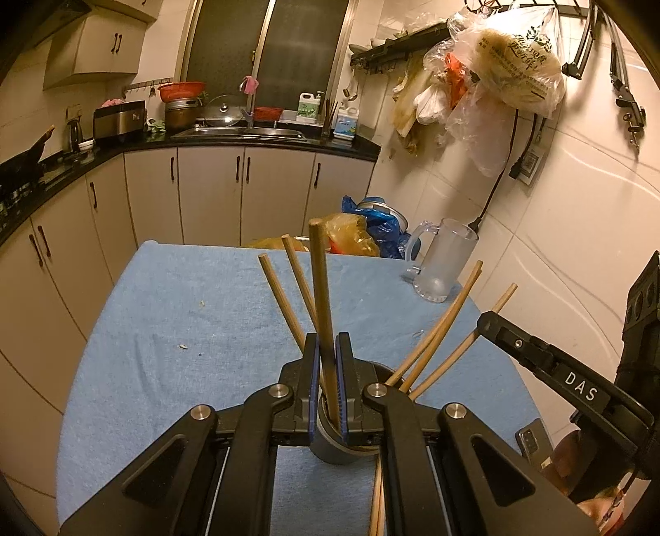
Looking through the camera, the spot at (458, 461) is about 48 millimetres away.
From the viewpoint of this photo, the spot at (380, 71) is 1119 millimetres away.
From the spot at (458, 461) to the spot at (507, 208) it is 671 millimetres.
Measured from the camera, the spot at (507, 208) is 517 millimetres away.
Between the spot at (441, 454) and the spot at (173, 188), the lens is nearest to the spot at (441, 454).
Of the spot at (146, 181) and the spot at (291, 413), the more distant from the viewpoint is the spot at (146, 181).
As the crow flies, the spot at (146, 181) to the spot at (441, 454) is 1554 millimetres.
